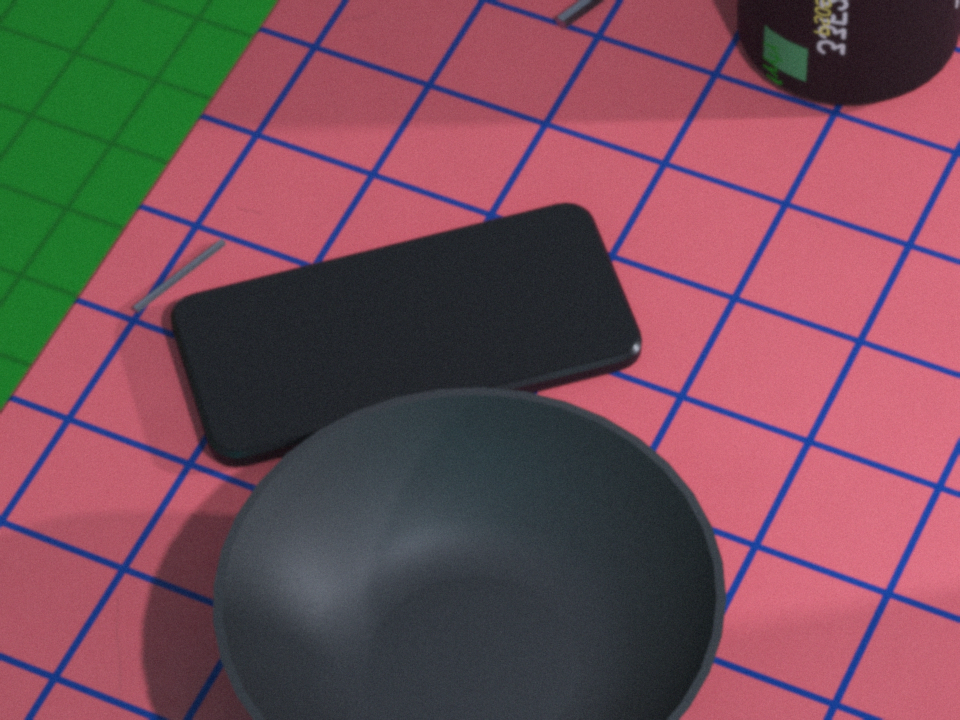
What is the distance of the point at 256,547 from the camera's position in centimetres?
115.6

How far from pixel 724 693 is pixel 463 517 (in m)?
0.10

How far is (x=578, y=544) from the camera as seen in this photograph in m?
1.18

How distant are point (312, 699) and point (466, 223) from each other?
207 mm

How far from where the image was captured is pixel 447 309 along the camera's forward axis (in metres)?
1.25

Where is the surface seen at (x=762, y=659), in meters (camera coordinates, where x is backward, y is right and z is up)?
(-1.167, 0.089, -0.094)

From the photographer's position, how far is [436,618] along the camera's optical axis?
1.18m

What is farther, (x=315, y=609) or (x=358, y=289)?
(x=358, y=289)

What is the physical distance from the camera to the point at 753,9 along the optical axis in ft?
4.24

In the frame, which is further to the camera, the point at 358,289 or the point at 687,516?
the point at 358,289

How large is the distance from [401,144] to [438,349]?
9.9 centimetres

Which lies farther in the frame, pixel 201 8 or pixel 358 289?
pixel 201 8

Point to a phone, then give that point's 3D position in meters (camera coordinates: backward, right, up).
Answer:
(403, 328), at (-1.241, -0.026, 0.011)

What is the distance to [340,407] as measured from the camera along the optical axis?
1.22m

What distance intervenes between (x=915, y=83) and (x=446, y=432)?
0.23 m

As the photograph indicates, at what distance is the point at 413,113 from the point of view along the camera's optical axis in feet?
4.30

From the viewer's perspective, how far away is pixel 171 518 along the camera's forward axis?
3.958ft

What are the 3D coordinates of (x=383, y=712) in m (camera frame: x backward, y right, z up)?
(-1.154, -0.030, -0.110)
